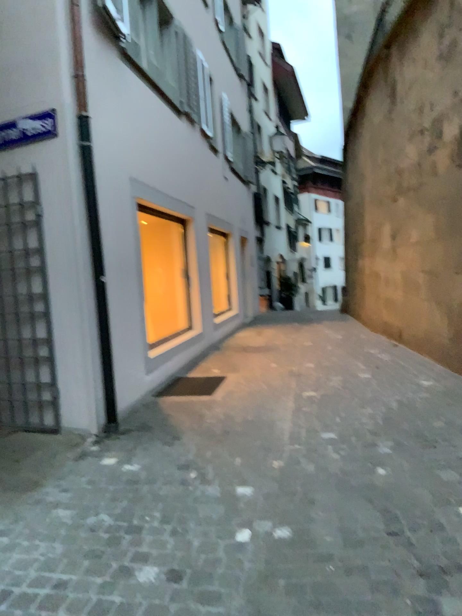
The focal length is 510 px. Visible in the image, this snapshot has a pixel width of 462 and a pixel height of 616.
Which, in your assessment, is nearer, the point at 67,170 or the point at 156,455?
the point at 156,455

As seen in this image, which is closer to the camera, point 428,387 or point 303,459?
point 303,459

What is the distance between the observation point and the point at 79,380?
163 inches

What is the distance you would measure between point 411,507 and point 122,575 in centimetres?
147

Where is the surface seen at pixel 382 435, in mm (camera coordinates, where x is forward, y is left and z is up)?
(3771, -1122, -987)

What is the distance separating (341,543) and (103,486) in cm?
151

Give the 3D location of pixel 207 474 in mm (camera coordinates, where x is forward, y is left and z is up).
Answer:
(3295, 148, -1110)

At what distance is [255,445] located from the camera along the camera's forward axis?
3789 mm

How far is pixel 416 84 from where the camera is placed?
1623 millimetres

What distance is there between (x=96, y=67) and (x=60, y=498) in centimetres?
325

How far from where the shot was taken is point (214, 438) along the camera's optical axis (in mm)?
3990

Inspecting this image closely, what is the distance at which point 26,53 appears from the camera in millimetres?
4184

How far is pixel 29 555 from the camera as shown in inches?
94.3

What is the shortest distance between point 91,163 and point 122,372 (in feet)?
5.70

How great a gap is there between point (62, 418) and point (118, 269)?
51.6 inches

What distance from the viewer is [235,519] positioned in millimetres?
2672

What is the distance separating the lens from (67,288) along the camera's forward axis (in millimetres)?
4117

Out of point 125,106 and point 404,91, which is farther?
point 125,106

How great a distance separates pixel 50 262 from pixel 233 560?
110 inches

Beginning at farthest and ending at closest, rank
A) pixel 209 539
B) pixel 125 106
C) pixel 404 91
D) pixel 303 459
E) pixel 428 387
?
pixel 428 387, pixel 125 106, pixel 303 459, pixel 209 539, pixel 404 91

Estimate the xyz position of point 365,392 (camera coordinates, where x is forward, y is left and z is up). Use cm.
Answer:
(498, -132, -88)

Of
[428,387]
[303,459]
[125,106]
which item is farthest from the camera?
[428,387]

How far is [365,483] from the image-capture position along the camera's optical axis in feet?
9.82
